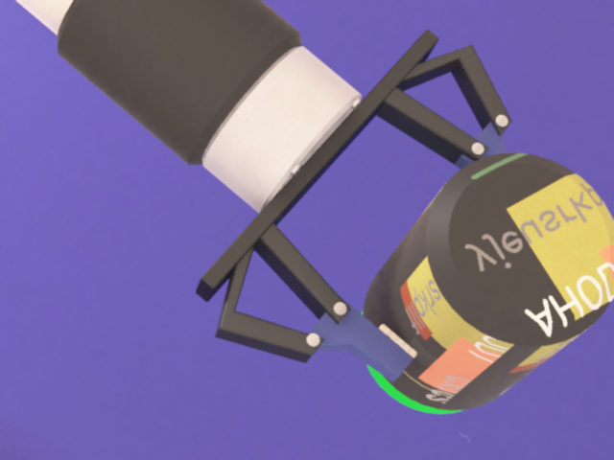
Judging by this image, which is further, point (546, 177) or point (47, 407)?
point (47, 407)

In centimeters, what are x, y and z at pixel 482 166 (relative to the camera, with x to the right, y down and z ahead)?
(5.7, -2.1, 55.4)

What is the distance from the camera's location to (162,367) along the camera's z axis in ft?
3.142

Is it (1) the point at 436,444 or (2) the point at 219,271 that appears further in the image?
(1) the point at 436,444

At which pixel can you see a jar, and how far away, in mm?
(493, 280), 539 mm

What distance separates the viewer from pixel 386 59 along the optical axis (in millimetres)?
982

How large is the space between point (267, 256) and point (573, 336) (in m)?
0.114

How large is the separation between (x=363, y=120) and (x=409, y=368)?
9.1cm

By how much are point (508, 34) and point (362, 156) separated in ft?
0.369

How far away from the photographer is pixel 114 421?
954mm

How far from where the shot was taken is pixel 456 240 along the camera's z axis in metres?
0.541

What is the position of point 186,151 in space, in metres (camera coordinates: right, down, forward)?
(-0.043, -0.028, 0.596)

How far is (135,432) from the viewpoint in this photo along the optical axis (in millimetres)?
953

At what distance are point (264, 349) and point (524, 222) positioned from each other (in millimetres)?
103

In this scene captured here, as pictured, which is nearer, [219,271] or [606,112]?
[219,271]

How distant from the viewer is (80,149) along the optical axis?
38.38 inches

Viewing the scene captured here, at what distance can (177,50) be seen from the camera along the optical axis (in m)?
0.580

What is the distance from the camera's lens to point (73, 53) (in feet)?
1.962
